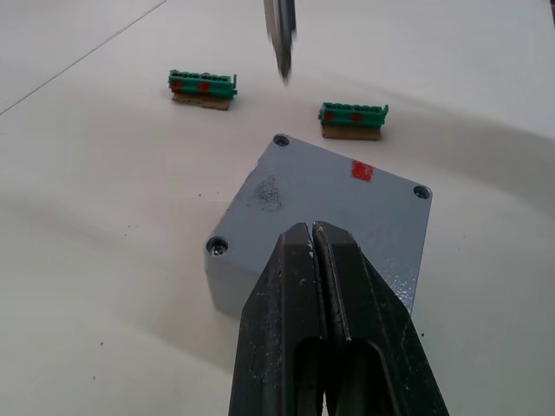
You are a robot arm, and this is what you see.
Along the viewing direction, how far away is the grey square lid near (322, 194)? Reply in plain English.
Looking through the camera, the grey square lid near (322, 194) is about 13.9 centimetres away.

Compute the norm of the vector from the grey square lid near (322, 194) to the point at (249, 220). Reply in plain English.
A straight line from the grey square lid near (322, 194) to the point at (249, 220) would be 3.2 centimetres long.

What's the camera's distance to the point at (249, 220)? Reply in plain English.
Looking through the camera, the point at (249, 220) is about 12.8 centimetres away.

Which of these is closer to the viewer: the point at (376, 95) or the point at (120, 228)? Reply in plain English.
Comparing the point at (376, 95) with the point at (120, 228), the nearer to the camera is the point at (120, 228).

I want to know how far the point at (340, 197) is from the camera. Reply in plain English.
Seen from the camera, the point at (340, 197) lies at a depth of 13.9 centimetres.

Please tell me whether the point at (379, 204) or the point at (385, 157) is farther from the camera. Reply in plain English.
Between the point at (379, 204) and the point at (385, 157), the object deeper in the scene is the point at (385, 157).

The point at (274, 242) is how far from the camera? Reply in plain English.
The picture puts the point at (274, 242) at a depth of 12.4 centimetres.

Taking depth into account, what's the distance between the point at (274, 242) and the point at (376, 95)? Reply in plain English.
The real-world distance between the point at (274, 242) and the point at (376, 95) is approximately 20.3 centimetres.

